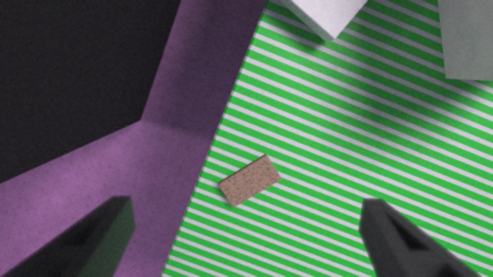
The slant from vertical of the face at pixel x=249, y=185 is 90°.
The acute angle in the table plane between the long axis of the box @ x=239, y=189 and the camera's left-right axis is 32°.
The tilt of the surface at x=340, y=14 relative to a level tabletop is 0°.
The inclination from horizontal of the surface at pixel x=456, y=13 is 90°.
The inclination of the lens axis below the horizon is 79°.
